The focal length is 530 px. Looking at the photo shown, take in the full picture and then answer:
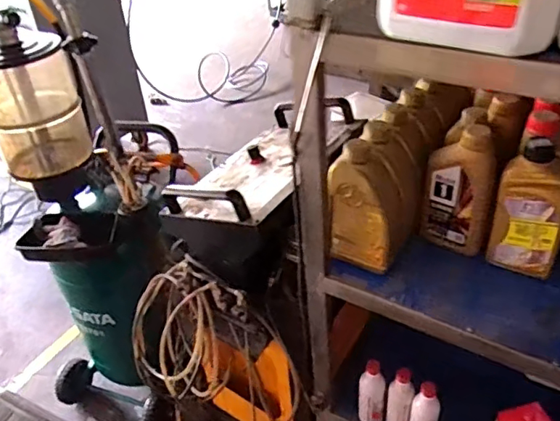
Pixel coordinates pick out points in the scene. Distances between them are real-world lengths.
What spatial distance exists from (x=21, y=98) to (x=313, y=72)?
92.9cm

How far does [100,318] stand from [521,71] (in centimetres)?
129.8

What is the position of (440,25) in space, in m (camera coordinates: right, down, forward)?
(0.169, -0.195, 0.556)

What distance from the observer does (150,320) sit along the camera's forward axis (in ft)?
4.229

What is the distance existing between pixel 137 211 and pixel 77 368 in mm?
742

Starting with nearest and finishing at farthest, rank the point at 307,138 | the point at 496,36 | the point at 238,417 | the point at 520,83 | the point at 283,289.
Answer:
the point at 496,36, the point at 307,138, the point at 283,289, the point at 520,83, the point at 238,417

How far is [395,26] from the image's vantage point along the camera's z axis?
0.584 m

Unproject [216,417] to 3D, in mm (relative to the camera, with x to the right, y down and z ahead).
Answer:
(-191, 625, 1591)

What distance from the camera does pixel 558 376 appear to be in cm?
73.0

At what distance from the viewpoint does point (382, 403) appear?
1.094 m

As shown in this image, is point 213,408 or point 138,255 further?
point 213,408

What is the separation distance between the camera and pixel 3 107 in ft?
4.161

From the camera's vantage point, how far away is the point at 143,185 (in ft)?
5.273

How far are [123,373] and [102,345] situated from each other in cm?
12.3

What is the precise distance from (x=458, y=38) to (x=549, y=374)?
488 mm

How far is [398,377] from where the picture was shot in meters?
1.039

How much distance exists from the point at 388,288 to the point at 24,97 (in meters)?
1.005

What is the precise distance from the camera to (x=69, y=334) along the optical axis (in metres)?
2.076

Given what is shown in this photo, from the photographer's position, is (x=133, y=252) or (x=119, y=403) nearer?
(x=133, y=252)

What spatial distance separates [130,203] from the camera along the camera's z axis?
1.313 meters

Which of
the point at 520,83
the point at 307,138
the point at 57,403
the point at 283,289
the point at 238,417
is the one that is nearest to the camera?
the point at 307,138

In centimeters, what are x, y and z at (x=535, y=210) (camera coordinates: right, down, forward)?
(38.5, -0.1, 79.5)

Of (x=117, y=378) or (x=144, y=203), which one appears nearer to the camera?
(x=144, y=203)
